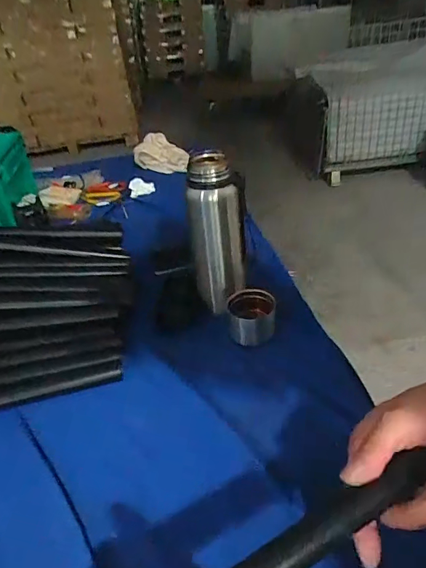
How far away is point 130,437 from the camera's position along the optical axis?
45.1 cm

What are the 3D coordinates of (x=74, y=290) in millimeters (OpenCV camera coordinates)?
(-201, 9, 616)

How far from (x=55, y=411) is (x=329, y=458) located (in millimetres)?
302

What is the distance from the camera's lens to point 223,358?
53.3 cm

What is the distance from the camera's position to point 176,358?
1.744 ft

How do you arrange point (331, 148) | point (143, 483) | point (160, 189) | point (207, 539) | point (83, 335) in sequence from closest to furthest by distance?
point (207, 539) → point (143, 483) → point (83, 335) → point (160, 189) → point (331, 148)

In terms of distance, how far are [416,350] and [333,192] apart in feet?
4.34

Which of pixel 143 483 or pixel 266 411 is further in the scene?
pixel 266 411

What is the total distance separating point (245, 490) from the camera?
388 mm

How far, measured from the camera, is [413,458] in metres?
0.32

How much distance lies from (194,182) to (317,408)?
29.4 cm

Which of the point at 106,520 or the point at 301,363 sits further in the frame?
the point at 301,363

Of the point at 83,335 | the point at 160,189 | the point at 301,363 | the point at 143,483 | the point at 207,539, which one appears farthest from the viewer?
the point at 160,189

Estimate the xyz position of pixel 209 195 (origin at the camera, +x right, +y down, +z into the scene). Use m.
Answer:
(-0.004, -0.107, 0.512)

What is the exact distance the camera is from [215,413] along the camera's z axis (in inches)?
18.12

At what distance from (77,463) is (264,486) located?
7.44 inches

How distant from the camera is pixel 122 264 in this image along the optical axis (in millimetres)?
691

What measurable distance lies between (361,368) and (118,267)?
1.18m

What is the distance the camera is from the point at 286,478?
1.283 ft

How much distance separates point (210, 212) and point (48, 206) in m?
0.58

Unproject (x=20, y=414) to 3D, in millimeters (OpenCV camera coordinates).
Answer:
(-219, 149, 482)

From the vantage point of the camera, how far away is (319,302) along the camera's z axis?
6.210ft

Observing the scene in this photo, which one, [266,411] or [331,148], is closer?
[266,411]
